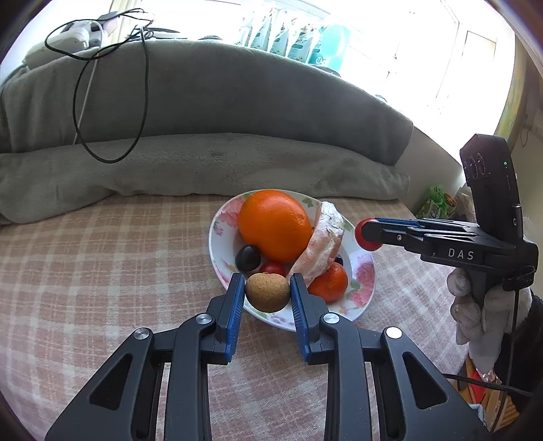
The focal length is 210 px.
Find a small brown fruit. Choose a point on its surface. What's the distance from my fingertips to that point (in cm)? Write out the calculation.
Where the fingertips would meet: at (266, 279), depth ≈ 13.1 cm
Small brown fruit: at (267, 292), depth ≈ 11.0 cm
Ahead = object depth − fingertip depth = 11.0 − 13.1 = -2.1 cm
Right of the fingertips ≈ 0.1 cm
Down from the fingertips ≈ 0.2 cm
Straight-line distance = √(ahead² + right² + down²) = √((-2.1)² + 0.1² + 0.2²) = 2.1 cm
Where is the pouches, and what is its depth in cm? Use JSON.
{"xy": [279, 45], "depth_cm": 48.1}
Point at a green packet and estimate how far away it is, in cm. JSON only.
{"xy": [434, 204], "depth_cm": 59.5}
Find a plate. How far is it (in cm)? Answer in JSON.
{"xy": [363, 271], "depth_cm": 21.0}
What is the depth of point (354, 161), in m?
0.346
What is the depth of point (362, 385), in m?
0.043
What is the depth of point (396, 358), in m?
0.051
